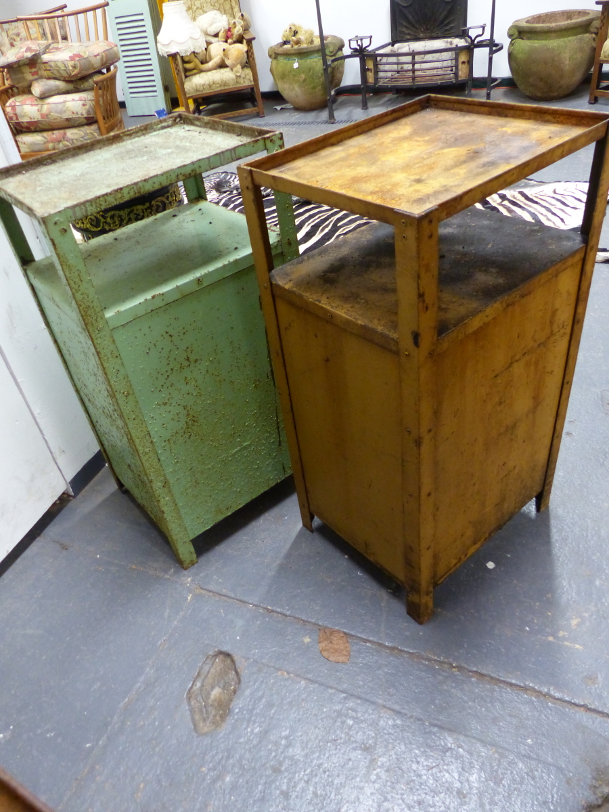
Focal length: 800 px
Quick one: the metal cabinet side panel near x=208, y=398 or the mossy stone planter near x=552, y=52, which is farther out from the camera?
The mossy stone planter.
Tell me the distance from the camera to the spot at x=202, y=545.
Roughly 230cm.
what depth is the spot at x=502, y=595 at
Roughly 208cm.
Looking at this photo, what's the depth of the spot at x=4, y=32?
Roughly 531cm.
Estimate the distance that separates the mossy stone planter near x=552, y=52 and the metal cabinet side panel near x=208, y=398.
Roughly 329cm.
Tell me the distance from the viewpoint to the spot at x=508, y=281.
Roughly 178cm.
